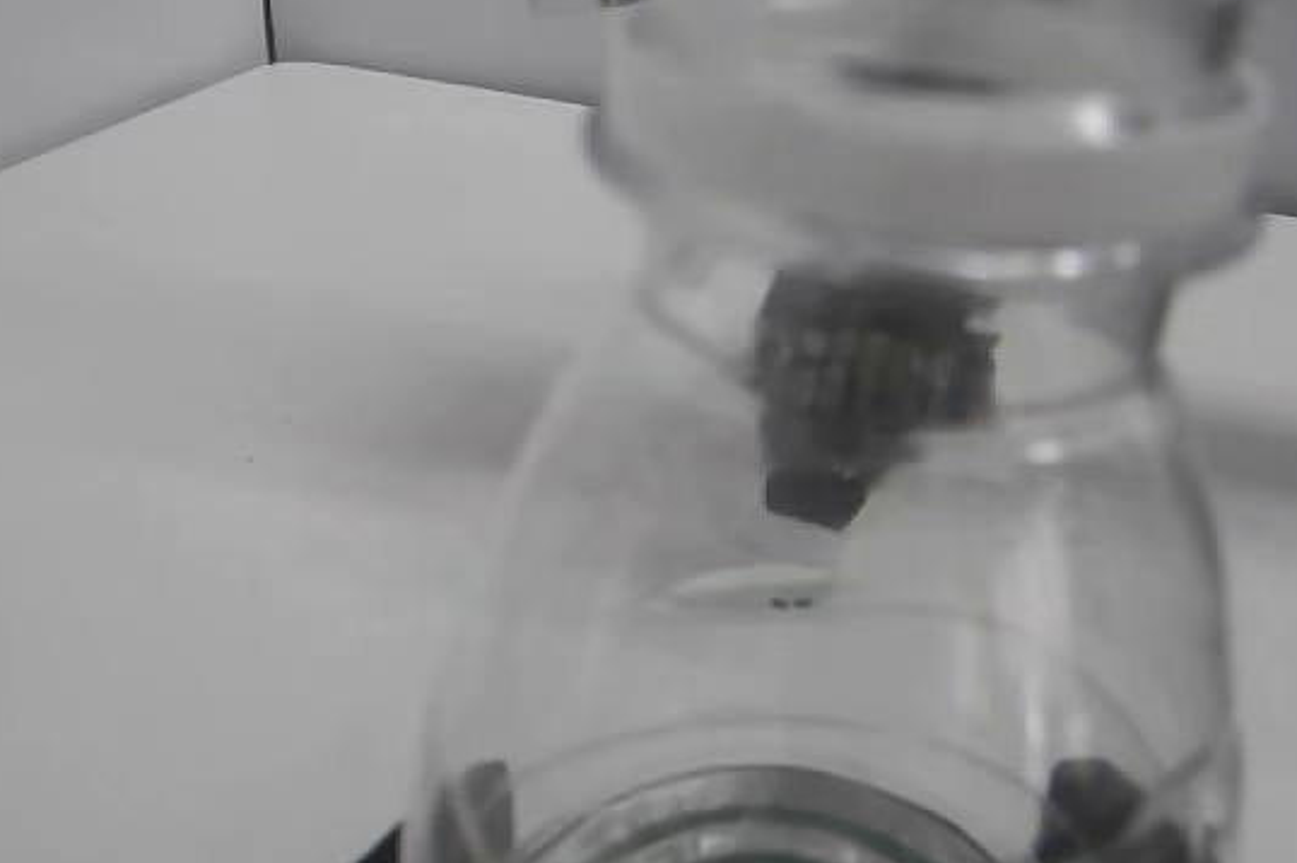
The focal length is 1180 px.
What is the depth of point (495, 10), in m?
0.64
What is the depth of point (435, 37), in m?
0.65
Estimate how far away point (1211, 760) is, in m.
0.26
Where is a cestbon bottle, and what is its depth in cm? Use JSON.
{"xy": [828, 688], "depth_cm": 25.6}
